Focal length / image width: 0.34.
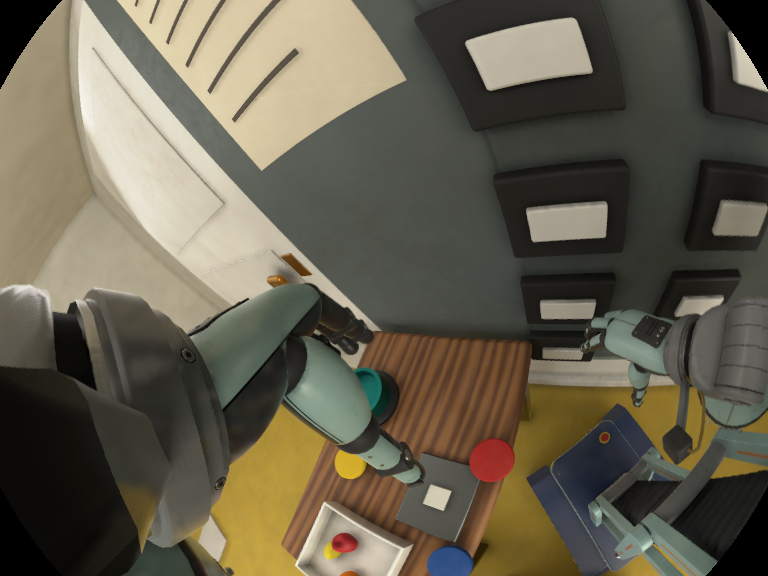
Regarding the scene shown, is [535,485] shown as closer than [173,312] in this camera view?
Yes

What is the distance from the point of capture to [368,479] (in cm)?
52.2

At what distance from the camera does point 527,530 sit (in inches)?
26.05

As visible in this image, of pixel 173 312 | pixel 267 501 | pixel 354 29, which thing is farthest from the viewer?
pixel 173 312

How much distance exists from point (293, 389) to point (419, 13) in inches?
13.07

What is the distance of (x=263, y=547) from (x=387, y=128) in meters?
2.445

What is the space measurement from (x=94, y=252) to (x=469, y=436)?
11.493ft

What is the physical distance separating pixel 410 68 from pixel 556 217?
0.249 metres

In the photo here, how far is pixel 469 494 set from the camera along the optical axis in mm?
388

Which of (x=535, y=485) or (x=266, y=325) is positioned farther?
(x=535, y=485)

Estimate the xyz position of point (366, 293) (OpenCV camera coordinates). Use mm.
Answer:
(-48, 15, 716)

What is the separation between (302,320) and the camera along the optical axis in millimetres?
100

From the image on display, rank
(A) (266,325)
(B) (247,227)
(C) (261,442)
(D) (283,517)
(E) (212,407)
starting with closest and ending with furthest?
(E) (212,407)
(A) (266,325)
(B) (247,227)
(D) (283,517)
(C) (261,442)

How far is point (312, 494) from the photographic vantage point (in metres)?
0.552

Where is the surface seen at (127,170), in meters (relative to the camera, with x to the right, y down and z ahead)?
(-1.051, -0.481, 0.613)

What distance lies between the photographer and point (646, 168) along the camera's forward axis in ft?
0.566

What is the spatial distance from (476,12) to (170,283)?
11.007ft

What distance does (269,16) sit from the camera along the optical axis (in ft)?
0.581

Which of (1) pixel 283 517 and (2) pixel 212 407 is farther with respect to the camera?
(1) pixel 283 517

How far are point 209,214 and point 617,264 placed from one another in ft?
3.339

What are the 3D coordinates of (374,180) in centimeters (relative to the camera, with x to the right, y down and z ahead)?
(-1.5, -16.8, 38.4)

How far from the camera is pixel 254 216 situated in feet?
1.993

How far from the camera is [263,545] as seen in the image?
109.7cm
